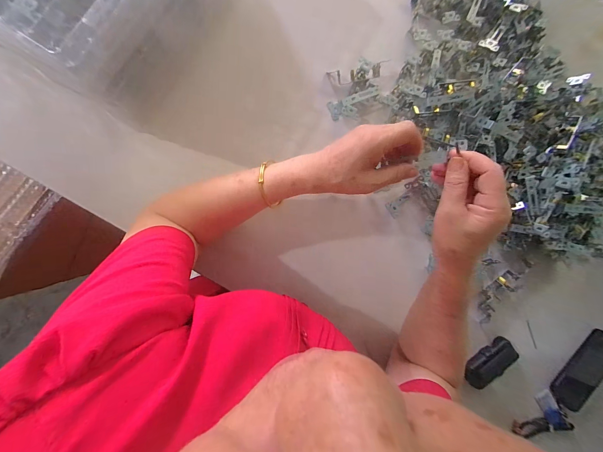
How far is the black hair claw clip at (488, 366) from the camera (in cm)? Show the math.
Endpoints: (466, 381), (512, 345)
Actual span ≈ 11.0 cm
Span in the image = √((512 − 466)² + (381 − 345)²) = 58 px
Focal length ≈ 270 px
Depth = focal length × actual span ÷ span in the image = 270 × 11.0 ÷ 58 = 51.2 cm
